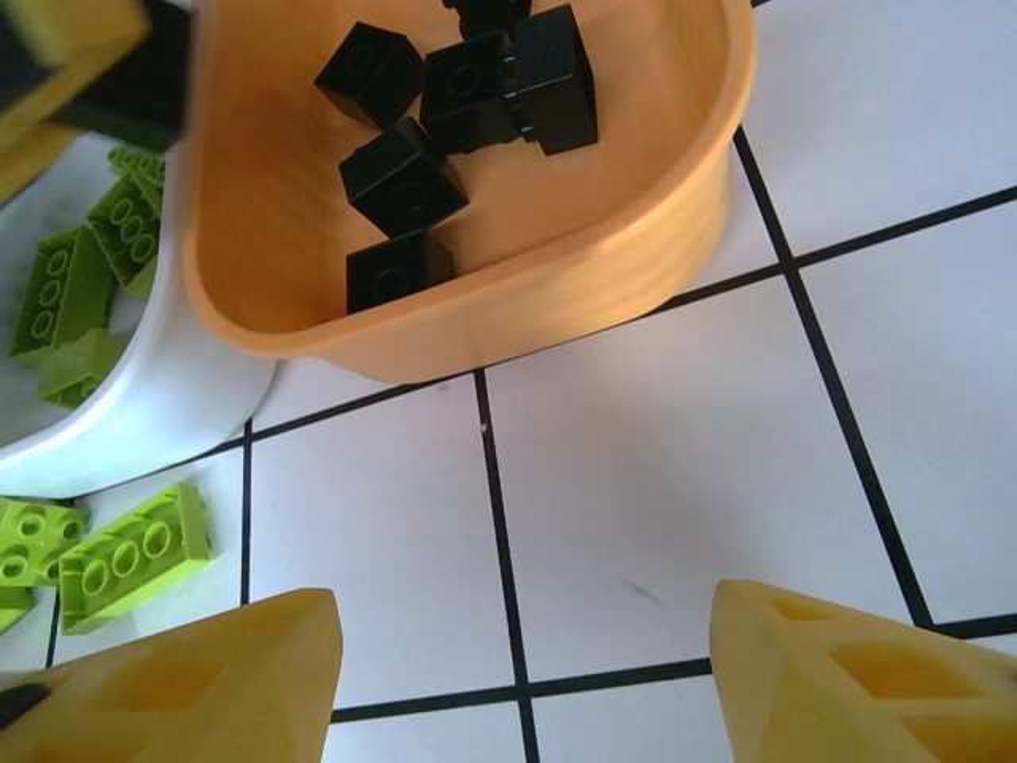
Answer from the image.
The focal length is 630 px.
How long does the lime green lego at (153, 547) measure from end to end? About 65 millimetres
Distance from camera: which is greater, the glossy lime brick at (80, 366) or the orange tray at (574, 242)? The glossy lime brick
